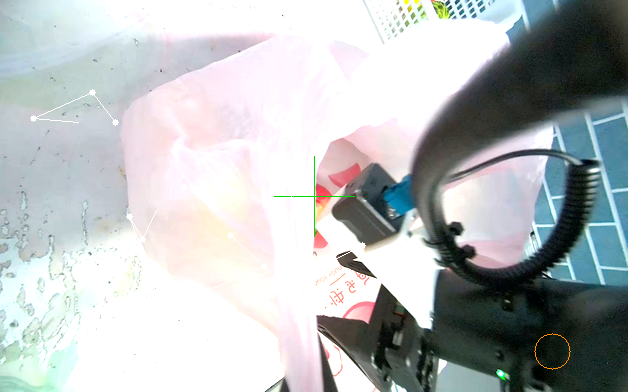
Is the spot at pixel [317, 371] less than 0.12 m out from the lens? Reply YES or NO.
YES
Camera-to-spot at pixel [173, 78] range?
about 0.267 m
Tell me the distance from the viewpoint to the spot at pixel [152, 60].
about 0.259 m
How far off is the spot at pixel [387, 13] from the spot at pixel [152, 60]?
about 0.357 m
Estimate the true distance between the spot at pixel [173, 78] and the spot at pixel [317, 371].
about 0.324 m
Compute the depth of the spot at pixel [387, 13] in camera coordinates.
about 0.360 m
